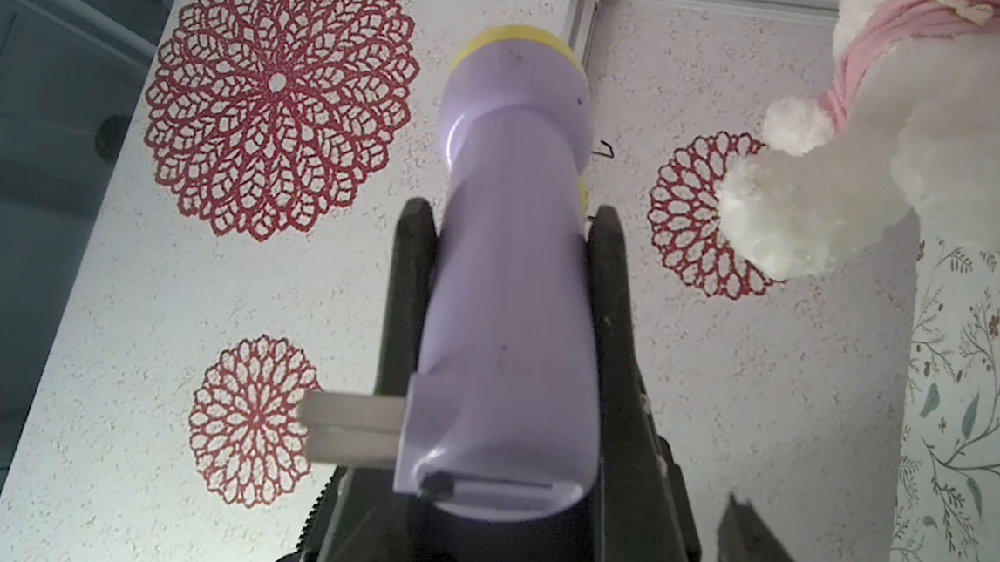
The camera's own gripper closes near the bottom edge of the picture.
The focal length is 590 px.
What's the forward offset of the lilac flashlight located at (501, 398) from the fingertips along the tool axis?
0.3 inches
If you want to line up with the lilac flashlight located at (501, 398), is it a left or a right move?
Left
